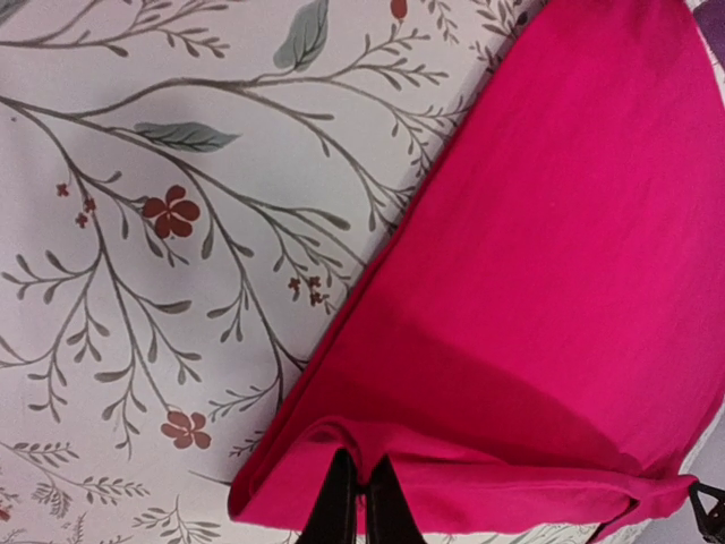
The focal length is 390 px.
Q1. how far away is the surface at <165, 495> from the camera in this shot
No need to be exact.
A1. 12 centimetres

Q2. The surface at <291, 82> vs the surface at <340, 311>, which is nearer the lens?
A2. the surface at <291, 82>

Q3. Taking depth into account, what's the distance between the surface at <340, 311> and the surface at <664, 303>? No need to be exact.
A3. 24 centimetres

Q4. closer one? the surface at <664, 303> / the surface at <605, 287>
A4. the surface at <605, 287>

Q5. Tell me the distance from the camera to the surface at <403, 224>. No need to be exact.
A5. 12 centimetres

Q6. Please report the distance between the lens and the surface at <415, 254>. No need to be exact.
A6. 13 centimetres

Q7. From the surface at <605, 287>, how far is the surface at <403, 224>? No need to be exact.
A7. 13 centimetres

